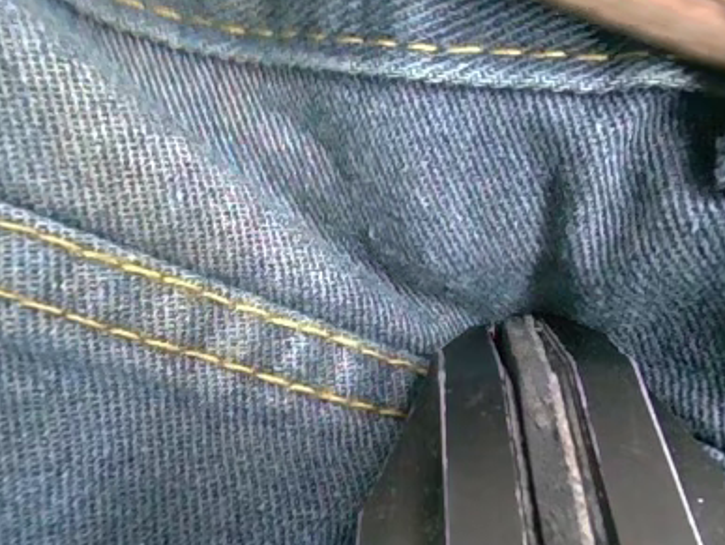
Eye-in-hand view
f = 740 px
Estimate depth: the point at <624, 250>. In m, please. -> ~0.078 metres
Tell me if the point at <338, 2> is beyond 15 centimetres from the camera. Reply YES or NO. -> NO
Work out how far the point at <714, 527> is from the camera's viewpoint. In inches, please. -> ~2.2 inches
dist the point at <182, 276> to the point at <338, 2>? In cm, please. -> ~3.4 centimetres
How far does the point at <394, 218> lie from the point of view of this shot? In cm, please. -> ~8.8 centimetres
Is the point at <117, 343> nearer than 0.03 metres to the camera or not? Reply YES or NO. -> NO
